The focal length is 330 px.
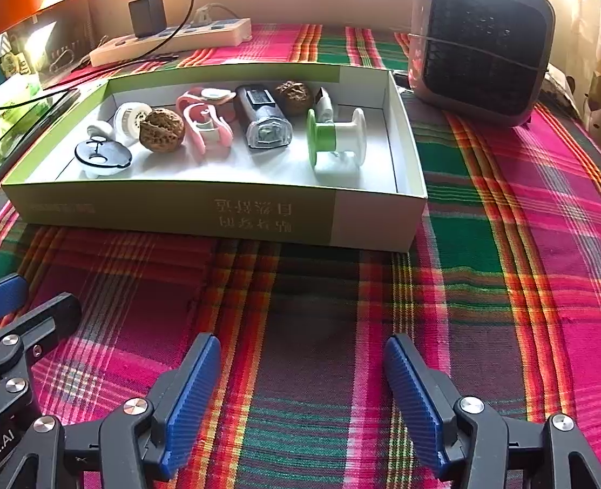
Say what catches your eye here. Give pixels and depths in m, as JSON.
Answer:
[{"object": "black bike light", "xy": [263, 117], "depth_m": 0.192}, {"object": "small fan heater", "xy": [484, 43], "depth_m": 0.189}, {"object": "pink clip", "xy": [203, 124], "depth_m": 0.205}, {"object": "green cardboard box", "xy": [173, 213], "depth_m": 0.147}, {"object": "walnut", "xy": [162, 129], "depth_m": 0.190}]

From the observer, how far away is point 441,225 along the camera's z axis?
164mm

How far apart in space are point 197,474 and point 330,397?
56 millimetres

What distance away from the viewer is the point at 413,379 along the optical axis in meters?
0.086

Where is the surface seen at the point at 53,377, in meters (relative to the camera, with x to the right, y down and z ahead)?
(-0.111, 0.058, 0.110)

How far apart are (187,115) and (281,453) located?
0.204 meters

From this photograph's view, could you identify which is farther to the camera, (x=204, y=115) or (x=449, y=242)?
(x=204, y=115)

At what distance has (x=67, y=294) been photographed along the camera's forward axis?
12.0 cm

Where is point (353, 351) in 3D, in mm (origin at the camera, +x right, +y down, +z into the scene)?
(21, 41, 123)

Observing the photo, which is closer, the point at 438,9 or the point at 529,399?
the point at 529,399

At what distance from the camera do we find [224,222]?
5.84 inches

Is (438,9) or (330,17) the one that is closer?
(438,9)

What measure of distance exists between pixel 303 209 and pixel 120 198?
8.8 cm

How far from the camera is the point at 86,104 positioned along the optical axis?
8.35 inches

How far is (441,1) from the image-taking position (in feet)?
0.597

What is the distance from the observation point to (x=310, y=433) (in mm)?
102

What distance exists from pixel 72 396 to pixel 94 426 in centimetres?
6.3

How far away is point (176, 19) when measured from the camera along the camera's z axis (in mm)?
474
